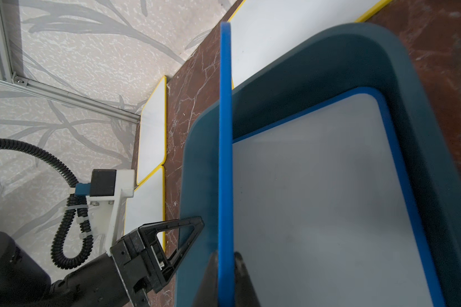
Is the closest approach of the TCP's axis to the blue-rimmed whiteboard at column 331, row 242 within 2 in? No
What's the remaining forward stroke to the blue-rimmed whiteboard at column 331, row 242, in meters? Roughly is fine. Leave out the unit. 0.06
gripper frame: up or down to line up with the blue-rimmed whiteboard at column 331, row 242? down
